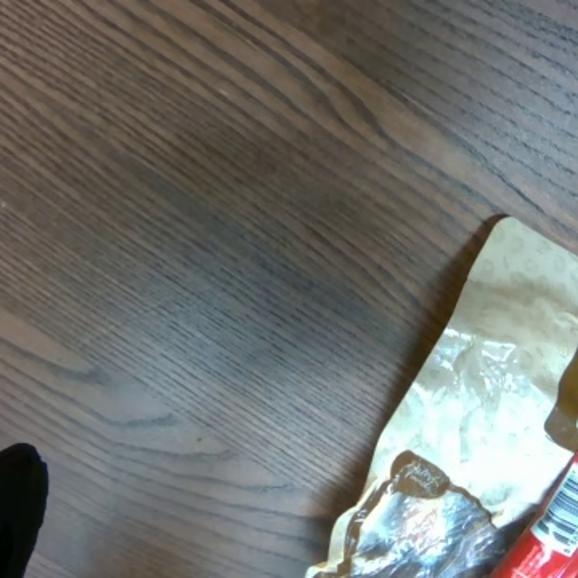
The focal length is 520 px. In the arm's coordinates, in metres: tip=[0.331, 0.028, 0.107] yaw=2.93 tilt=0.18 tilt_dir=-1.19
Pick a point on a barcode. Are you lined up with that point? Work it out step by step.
Barcode: at (562, 527)
Where the gripper would land: (342, 287)
Gap right in the image ≈ 0.084 m
Gap up in the image ≈ -0.075 m
Image right, in the arm's axes = (cos(yaw), sin(yaw)) = (cos(2.93), sin(2.93)) = (-0.978, 0.210)
Image up, in the arm's axes = (-sin(yaw), cos(yaw)) = (-0.210, -0.978)
Move = gap right · image right + gap up · image up = 0.084 · (-0.978, 0.210) + (-0.075) · (-0.210, -0.978) = (-0.066, 0.091) m
New position = tip + move = (0.331, 0.028) + (-0.066, 0.091) = (0.265, 0.119) m
Length of the move = √((-0.066)² + 0.091²) = 0.112 m
Lined up (within 0.02 m)? 0.112 ≥ 0.02, so no
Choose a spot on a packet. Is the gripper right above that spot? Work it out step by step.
Packet: at (570, 362)
Where the gripper would land: (342, 287)
Gap right in the image ≈ 0.085 m
Gap up in the image ≈ -0.021 m
Image right, in the arm's axes = (cos(yaw), sin(yaw)) = (cos(2.93), sin(2.93)) = (-0.978, 0.210)
Image up, in the arm's axes = (-sin(yaw), cos(yaw)) = (-0.210, -0.978)
Move = gap right · image right + gap up · image up = 0.085 · (-0.978, 0.210) + (-0.021) · (-0.210, -0.978) = (-0.079, 0.038) m
New position = tip + move = (0.331, 0.028) + (-0.079, 0.038) = (0.252, 0.066) m
Length of the move = √((-0.079)² + 0.038²) = 0.088 m
Lined up (within 0.02 m)? 0.088 ≥ 0.02, so no
